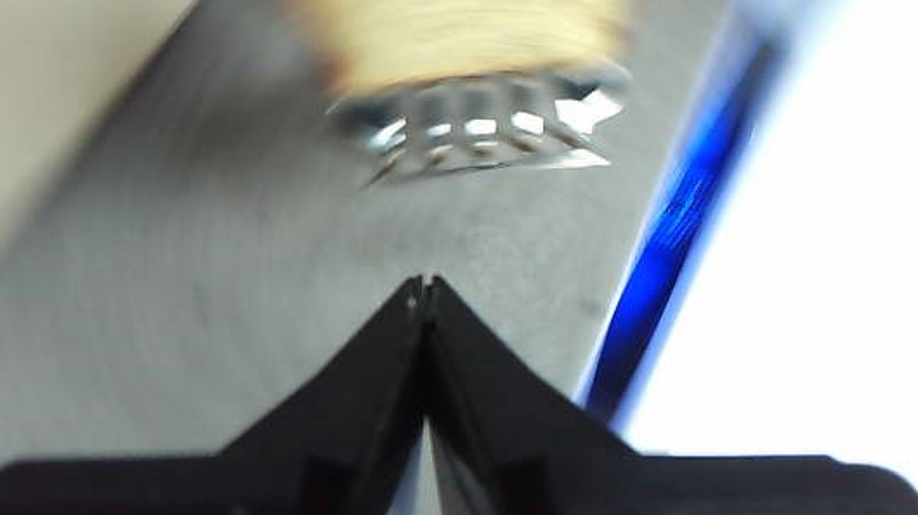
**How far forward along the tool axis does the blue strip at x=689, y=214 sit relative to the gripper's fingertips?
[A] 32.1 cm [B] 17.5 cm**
[B]

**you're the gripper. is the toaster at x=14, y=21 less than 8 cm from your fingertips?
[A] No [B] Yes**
[A]

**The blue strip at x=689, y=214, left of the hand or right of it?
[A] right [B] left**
[A]

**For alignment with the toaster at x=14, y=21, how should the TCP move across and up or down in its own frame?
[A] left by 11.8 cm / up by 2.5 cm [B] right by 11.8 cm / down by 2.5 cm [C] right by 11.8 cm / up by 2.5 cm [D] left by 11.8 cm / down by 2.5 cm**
[A]

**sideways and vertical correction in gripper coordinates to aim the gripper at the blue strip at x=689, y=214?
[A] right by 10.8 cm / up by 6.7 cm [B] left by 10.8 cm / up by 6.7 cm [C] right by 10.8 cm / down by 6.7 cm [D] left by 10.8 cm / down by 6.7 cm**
[C]

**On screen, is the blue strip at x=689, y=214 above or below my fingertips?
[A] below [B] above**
[B]

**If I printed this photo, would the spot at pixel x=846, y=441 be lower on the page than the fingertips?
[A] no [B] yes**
[B]

